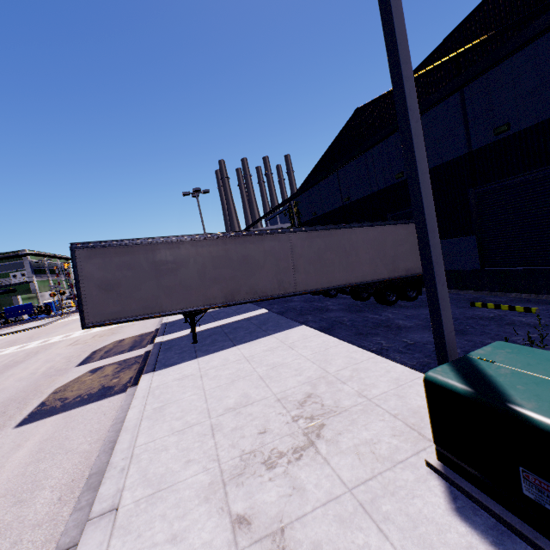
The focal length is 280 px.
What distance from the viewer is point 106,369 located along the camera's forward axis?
10.3 meters

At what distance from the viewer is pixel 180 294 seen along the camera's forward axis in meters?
10.0

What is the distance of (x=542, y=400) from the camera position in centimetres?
220

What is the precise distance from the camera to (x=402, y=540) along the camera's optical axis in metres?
2.39

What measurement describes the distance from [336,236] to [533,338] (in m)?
7.21

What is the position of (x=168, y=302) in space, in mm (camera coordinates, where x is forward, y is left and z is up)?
(9883, 3845, -973)

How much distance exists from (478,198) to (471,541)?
42.6 feet

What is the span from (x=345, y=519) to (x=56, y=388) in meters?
10.5

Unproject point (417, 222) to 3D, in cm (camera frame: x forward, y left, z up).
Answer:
(346, -179, 66)

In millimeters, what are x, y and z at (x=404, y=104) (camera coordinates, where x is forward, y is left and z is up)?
(3271, -1539, 2029)

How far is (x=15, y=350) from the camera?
63.9ft

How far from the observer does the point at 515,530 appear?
7.41 feet

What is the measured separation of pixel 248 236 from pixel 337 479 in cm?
878

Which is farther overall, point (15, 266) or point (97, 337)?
point (15, 266)

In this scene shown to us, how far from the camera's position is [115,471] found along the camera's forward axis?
13.2 ft

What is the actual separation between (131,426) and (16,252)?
78104 mm

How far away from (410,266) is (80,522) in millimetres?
13986

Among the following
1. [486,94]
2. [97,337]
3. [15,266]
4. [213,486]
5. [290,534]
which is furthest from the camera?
[15,266]

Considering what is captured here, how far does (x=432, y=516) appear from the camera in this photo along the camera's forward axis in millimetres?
2545

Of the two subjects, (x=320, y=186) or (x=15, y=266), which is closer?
(x=320, y=186)

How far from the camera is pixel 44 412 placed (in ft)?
24.5

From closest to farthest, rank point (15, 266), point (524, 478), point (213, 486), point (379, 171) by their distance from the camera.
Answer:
point (524, 478)
point (213, 486)
point (379, 171)
point (15, 266)

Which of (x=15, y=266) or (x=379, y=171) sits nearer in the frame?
(x=379, y=171)
